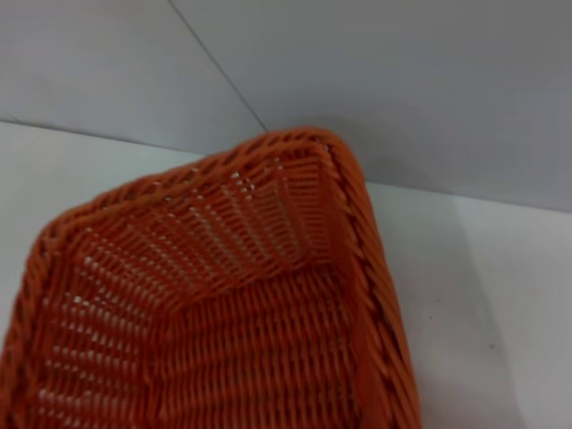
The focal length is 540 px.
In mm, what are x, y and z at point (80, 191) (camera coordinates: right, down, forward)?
(-201, -23, 518)

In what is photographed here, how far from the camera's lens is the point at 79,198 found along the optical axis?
1.685 ft

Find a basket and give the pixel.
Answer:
[224, 305]

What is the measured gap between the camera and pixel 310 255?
0.373 meters

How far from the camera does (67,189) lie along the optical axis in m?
0.528

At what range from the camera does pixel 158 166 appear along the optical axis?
1.601 ft

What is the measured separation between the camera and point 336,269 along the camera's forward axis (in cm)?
36.5

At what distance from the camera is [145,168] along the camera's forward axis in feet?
1.622

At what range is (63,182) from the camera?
53.6 centimetres

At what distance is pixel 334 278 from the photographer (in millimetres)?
365
